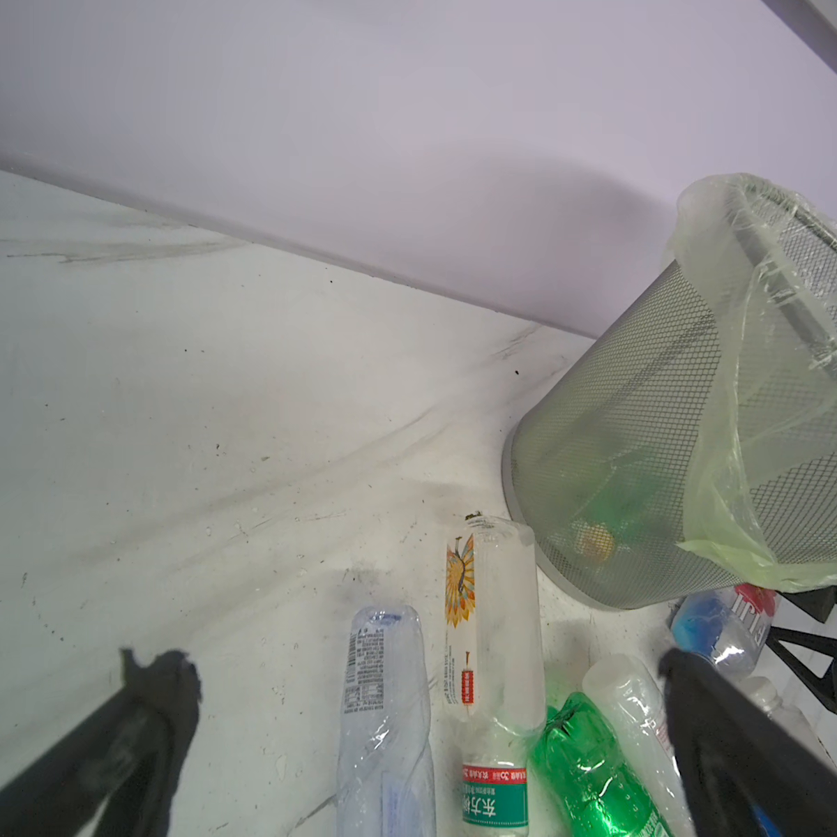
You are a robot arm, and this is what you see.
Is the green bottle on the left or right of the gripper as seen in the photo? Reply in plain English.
The green bottle is positioned to the gripper's right.
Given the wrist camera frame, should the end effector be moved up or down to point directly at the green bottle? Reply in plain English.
The gripper, to aim squarely at the green bottle, must move in the image down.
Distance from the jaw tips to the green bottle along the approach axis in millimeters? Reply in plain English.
Counting only the direction the gripper points, the green bottle is ahead of the jaw tips by 124mm.
